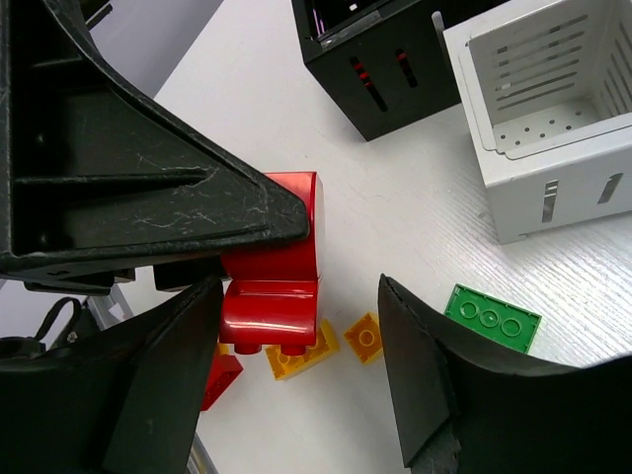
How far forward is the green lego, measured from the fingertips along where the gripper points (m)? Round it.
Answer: 0.05 m.
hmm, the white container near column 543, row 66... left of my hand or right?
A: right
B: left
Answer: A
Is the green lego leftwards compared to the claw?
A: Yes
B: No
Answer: B
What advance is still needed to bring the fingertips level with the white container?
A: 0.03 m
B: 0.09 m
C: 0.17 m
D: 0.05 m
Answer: C
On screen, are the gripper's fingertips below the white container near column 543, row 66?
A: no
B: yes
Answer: B
